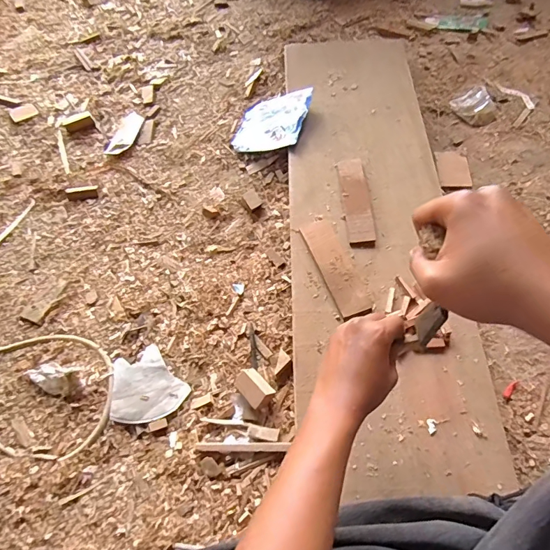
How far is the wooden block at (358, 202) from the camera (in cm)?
75.3
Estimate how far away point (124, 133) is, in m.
0.96
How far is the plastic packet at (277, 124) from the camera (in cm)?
90.6
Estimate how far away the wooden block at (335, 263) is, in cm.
68.7
